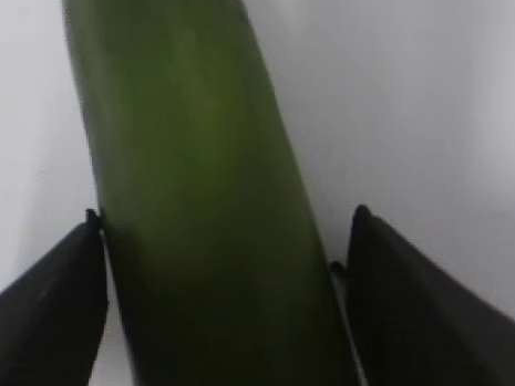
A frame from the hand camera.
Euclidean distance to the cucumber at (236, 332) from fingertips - 0.03 metres
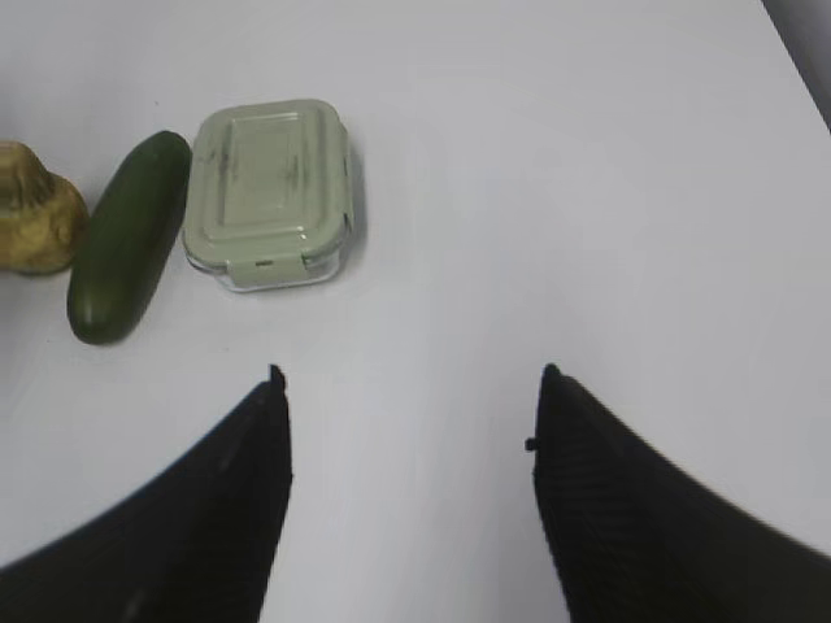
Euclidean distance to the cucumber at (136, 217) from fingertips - 0.38 metres
